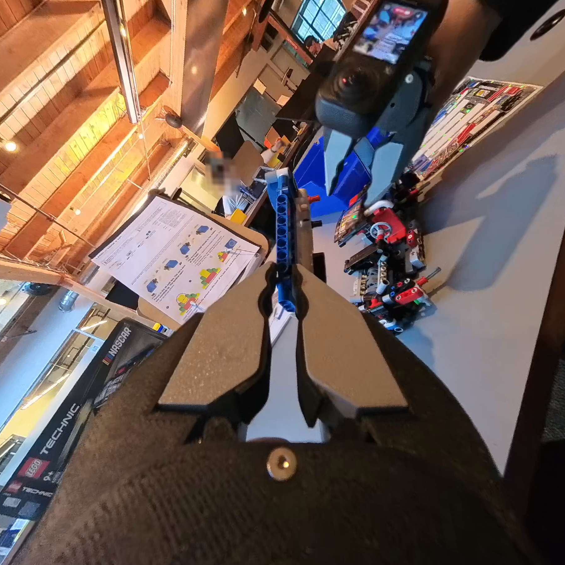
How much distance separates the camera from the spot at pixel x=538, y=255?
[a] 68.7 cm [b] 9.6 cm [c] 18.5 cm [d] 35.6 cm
[c]
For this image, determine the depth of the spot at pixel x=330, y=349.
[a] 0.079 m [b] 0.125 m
[a]
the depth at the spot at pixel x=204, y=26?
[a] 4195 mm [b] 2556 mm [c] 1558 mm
[a]
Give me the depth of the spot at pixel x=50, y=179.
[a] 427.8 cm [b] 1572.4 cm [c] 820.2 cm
[a]
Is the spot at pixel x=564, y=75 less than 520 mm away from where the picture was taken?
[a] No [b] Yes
[b]
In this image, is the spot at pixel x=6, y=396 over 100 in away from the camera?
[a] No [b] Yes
[b]
